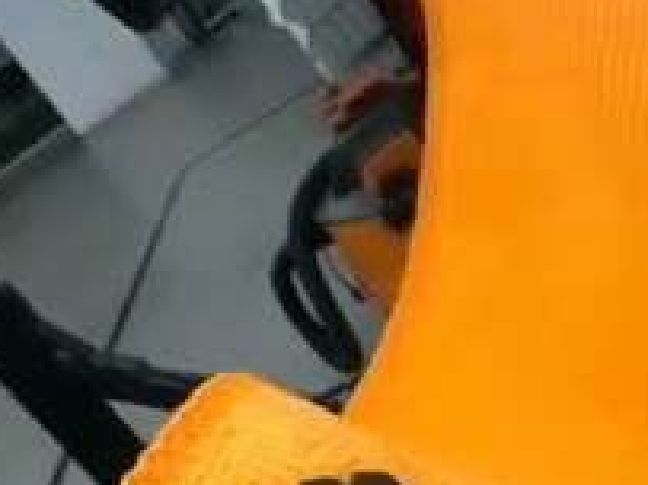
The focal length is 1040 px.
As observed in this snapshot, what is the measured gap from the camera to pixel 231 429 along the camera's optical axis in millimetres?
119

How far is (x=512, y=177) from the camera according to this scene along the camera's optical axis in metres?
0.164

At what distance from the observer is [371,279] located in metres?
2.415

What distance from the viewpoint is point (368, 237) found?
237.6 cm

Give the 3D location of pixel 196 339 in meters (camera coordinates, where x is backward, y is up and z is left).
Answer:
(-3.301, -0.317, 0.416)

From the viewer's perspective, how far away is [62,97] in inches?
220.32

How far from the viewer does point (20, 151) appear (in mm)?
5617

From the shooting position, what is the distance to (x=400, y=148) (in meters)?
2.357

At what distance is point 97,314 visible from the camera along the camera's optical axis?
12.684 ft

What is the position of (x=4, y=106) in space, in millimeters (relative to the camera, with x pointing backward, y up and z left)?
(-5540, 728, 1729)

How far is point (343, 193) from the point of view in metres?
2.491
